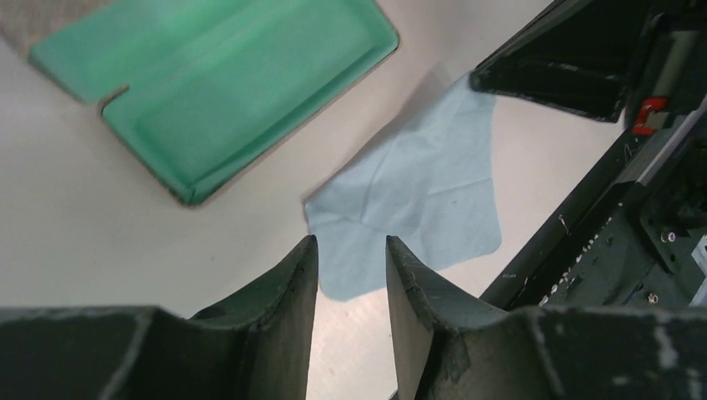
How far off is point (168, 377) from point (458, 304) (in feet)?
0.192

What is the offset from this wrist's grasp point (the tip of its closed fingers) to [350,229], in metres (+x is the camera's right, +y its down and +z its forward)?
(-0.001, -0.001, 0.070)

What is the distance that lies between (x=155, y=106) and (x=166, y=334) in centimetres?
18.4

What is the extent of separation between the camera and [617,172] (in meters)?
0.323

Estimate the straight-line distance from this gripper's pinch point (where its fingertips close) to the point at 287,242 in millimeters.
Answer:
68

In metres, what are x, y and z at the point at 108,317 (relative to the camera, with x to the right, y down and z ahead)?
(-0.023, 0.011, 0.033)

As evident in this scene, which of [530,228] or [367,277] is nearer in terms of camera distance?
[367,277]

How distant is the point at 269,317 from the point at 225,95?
0.162 metres

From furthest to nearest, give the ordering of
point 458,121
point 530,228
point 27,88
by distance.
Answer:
point 530,228
point 458,121
point 27,88

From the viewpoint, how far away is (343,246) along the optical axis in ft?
0.713

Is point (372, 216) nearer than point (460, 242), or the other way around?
point (372, 216)

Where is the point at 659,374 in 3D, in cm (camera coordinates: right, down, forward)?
(2.5, 1.4, 3.0)

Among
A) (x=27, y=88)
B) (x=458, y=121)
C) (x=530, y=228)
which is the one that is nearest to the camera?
(x=27, y=88)

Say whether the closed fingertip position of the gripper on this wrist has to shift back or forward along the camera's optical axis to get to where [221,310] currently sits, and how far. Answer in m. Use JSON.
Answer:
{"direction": "back", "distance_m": 0.075}

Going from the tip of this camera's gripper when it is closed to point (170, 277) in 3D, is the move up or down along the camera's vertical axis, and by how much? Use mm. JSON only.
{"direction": "down", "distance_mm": 21}

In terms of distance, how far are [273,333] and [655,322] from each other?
5.5 centimetres

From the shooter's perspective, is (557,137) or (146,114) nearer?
(146,114)

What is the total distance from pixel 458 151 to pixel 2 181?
0.248 m

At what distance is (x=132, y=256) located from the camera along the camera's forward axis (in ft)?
0.589

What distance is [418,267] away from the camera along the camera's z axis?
0.107 m

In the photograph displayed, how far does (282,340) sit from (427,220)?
17.7 centimetres

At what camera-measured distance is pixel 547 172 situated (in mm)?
277

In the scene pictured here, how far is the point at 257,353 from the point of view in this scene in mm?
55

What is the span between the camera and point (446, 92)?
0.229m

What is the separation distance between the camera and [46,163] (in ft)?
0.556

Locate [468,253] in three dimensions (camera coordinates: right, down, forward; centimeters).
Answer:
(7.8, 3.5, 24.8)

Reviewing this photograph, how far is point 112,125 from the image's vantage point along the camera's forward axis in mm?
168
